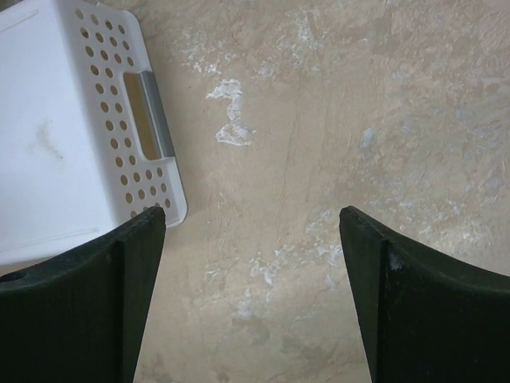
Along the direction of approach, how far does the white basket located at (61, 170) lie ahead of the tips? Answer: About 8.2 centimetres
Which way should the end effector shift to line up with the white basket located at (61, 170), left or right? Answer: Left
